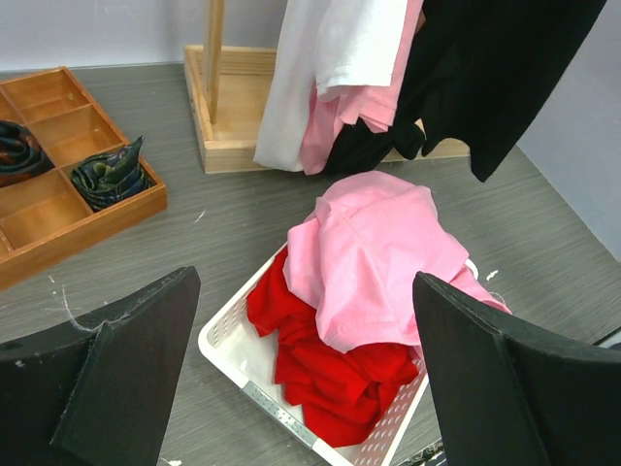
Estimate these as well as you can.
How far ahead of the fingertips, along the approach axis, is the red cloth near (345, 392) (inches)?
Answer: 1.5 in
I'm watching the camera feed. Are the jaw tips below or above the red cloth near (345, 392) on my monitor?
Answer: above
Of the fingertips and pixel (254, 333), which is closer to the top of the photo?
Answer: the fingertips
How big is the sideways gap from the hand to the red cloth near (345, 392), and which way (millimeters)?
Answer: 38 mm to the right
